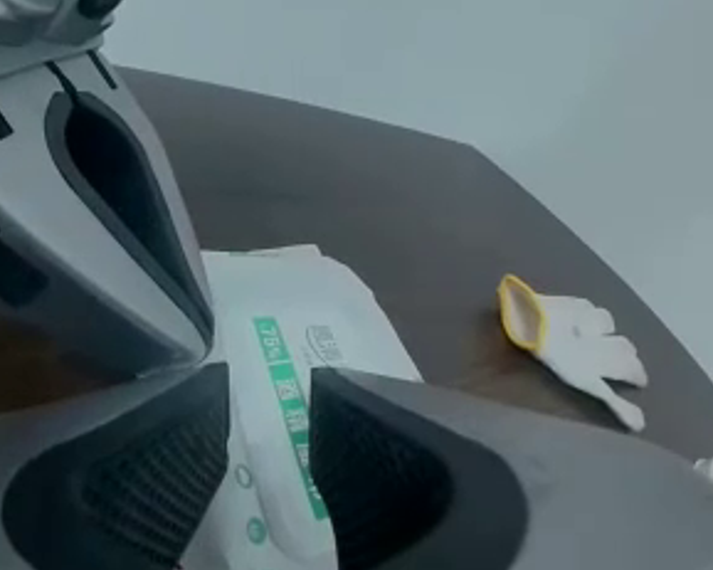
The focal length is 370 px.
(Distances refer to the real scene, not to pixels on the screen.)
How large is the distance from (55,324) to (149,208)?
5.3 cm

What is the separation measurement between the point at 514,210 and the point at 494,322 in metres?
0.32

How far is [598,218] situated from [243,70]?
2.503ft

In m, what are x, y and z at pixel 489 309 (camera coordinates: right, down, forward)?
(0.118, 0.024, 0.345)

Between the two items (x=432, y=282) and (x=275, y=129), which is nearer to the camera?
(x=432, y=282)

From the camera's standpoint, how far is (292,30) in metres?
0.69

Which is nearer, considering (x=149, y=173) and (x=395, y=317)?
(x=149, y=173)

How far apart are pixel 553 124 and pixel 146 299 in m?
0.78

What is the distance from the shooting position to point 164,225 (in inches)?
4.82

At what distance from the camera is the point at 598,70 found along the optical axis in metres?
0.58

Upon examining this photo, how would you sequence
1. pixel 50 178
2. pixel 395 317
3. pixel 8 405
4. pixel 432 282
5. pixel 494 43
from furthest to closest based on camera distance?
pixel 494 43
pixel 432 282
pixel 395 317
pixel 8 405
pixel 50 178

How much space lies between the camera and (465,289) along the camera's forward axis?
35.1cm

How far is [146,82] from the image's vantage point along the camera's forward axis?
0.38m

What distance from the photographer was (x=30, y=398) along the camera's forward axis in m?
0.13

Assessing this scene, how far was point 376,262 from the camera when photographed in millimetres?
319

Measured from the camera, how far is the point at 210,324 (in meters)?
0.13

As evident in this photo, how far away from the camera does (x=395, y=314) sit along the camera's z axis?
28.4 cm

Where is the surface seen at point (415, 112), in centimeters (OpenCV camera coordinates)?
(16.6, -43.0, 90.0)

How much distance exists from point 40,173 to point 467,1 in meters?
1.05

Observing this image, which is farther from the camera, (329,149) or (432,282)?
(329,149)

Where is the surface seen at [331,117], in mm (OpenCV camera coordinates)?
(-32, -265, 557)

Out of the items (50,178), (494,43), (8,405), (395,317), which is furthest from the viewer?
(494,43)

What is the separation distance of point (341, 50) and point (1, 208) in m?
0.86
